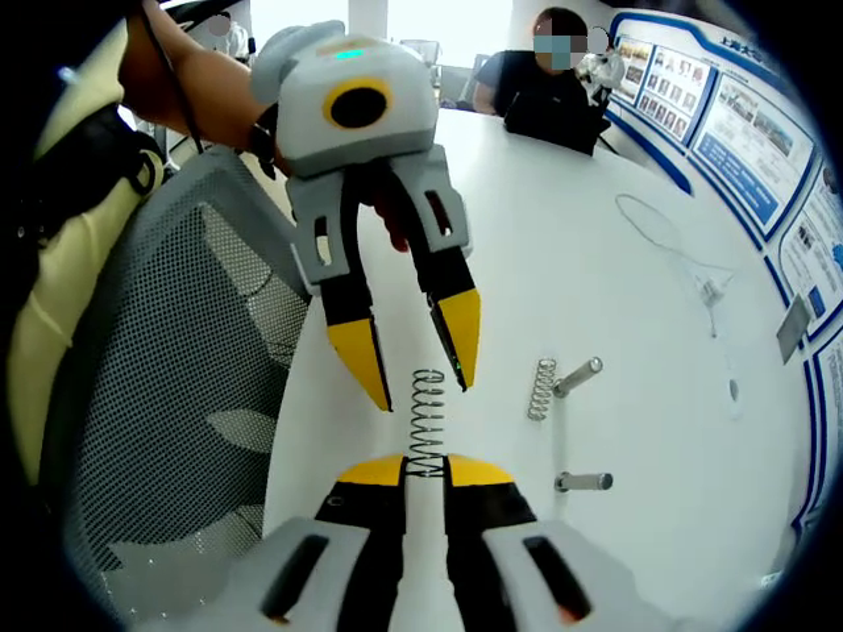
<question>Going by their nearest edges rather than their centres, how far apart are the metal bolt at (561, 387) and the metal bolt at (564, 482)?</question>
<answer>6.4 centimetres</answer>
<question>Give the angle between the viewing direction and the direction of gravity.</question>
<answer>31°</answer>
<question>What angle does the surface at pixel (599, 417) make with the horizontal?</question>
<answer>0°</answer>
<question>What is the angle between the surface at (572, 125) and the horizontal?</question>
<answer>88°</answer>
